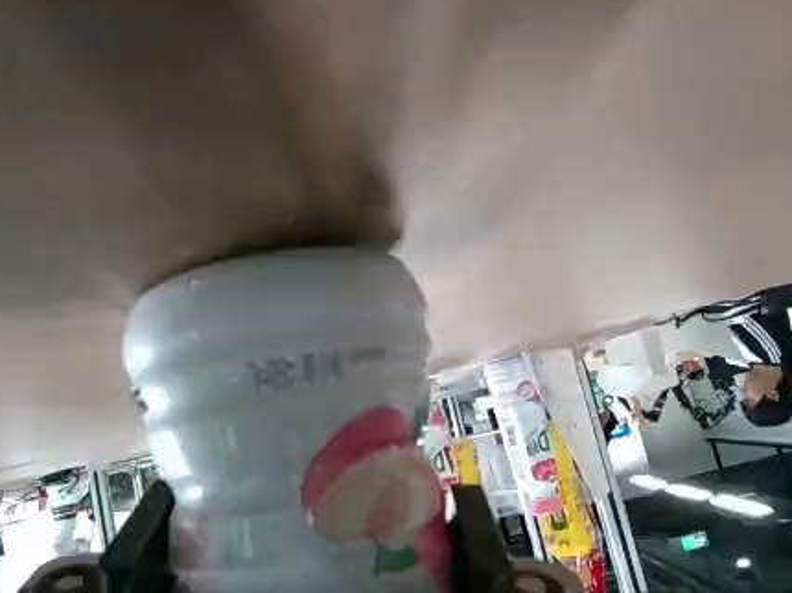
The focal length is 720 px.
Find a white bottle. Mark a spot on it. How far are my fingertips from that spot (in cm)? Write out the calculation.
Where the fingertips would meet: pixel (320, 510), depth ~ 15.6 cm
White bottle: pixel (275, 365), depth ~ 11.3 cm
Forward = object depth - fingertip depth = 11.3 - 15.6 = -4.3 cm
Right of the fingertips ~ -0.5 cm
Down from the fingertips ~ -3.7 cm
Total distance = sqrt(forward**2 + right**2 + down**2) = sqrt((-4.3)**2 + (-0.5)**2 + (-3.7)**2) = 5.7 cm
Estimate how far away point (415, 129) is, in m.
0.09
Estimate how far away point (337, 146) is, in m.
0.09
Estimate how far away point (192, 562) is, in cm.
11.5
